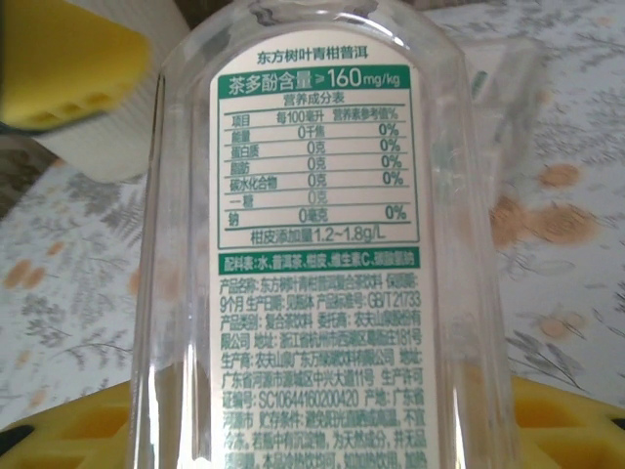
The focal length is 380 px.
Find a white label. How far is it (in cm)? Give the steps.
Position in the image: (324, 359)
Opposite edges: (211, 250), (431, 248)
Apparent size = √((431 − 211)² + (250 − 248)²) = 220 px
Physical size ≈ 3.6 cm
Depth = focal length × physical size / apparent size = 380 × 3.6 / 220 = 6.2 cm
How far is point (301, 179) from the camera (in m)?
0.063
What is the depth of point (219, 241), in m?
0.062
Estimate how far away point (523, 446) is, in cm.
5.6
